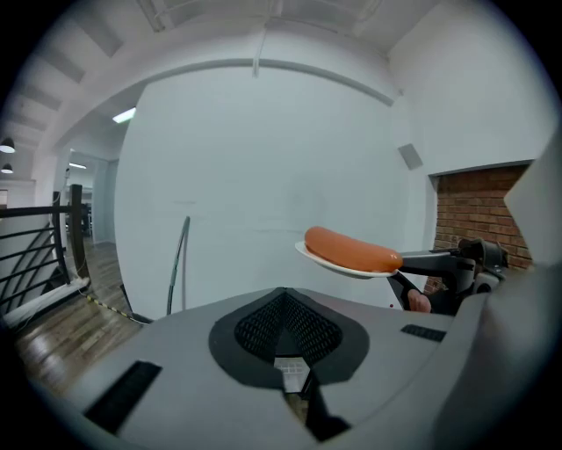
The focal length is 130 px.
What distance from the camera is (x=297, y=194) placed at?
0.74m

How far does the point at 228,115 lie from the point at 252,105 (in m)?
0.16

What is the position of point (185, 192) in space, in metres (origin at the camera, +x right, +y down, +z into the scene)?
(-0.551, -0.174, 0.655)

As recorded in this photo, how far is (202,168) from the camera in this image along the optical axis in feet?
2.15

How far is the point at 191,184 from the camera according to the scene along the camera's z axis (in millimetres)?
655

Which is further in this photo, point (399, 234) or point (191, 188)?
point (399, 234)

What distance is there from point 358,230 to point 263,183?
2.201ft

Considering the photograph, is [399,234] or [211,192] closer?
[211,192]

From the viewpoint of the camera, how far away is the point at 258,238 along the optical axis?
2.401ft

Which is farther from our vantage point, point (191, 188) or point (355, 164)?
point (355, 164)

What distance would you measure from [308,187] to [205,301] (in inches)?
38.11

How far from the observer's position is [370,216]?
2.659ft

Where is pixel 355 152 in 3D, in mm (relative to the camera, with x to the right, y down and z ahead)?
(488, -473, 759)

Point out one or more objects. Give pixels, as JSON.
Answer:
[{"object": "plate", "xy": [352, 272]}]

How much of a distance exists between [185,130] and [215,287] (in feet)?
3.27

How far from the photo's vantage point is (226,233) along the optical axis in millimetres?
707

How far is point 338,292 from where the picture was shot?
2.714ft

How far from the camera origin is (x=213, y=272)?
2.350 feet
